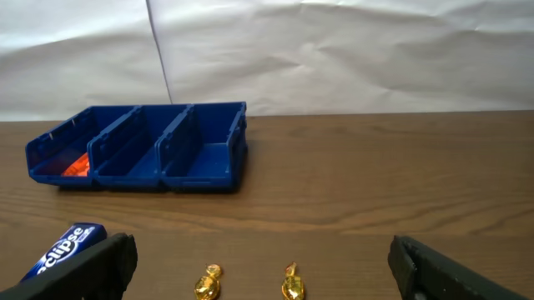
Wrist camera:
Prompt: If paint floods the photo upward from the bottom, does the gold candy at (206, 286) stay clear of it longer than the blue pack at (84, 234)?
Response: no

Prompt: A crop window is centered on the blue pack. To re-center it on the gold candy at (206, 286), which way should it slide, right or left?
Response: right

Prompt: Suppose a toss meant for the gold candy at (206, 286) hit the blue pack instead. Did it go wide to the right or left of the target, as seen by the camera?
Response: left

